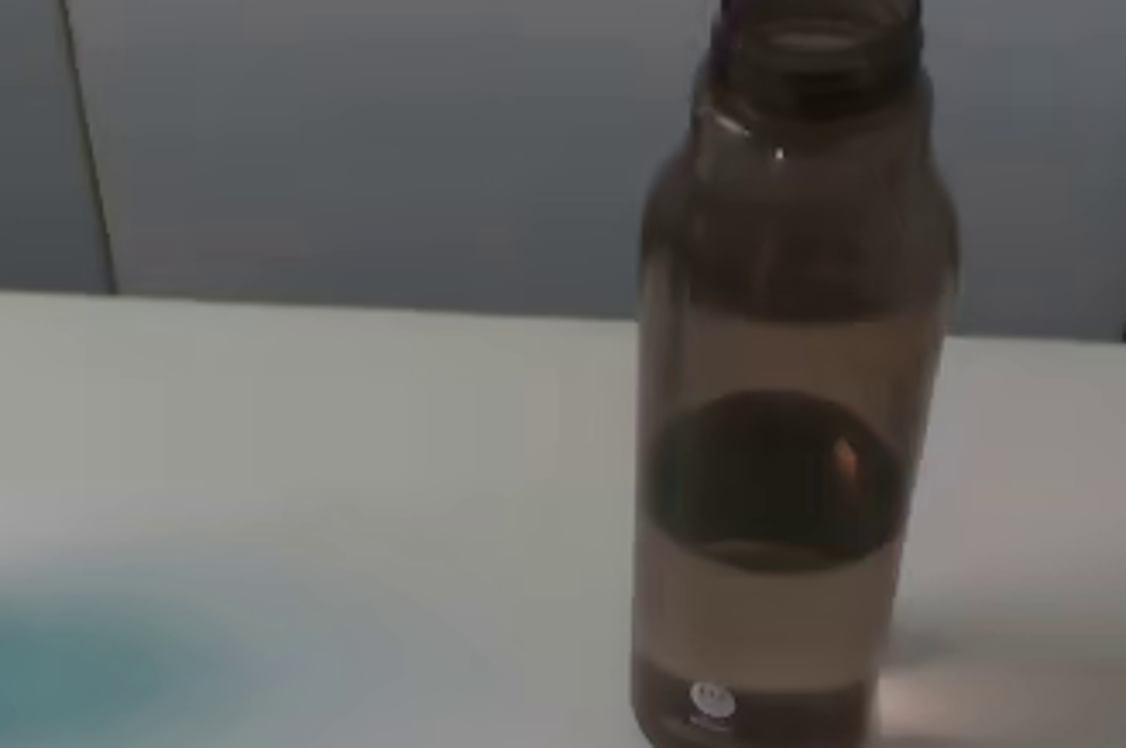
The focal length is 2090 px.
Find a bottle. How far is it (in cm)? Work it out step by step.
Location: (798, 228)
Opposite edges: (643, 368), (931, 375)
Apparent span = √((931 − 643)² + (375 − 368)²) = 288 px
Actual span ≈ 6.0 cm
Distance from the camera = focal length × actual span / apparent span = 2090 × 6.0 / 288 = 43.5 cm
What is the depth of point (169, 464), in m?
0.633
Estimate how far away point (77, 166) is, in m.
0.852
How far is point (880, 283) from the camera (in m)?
0.418
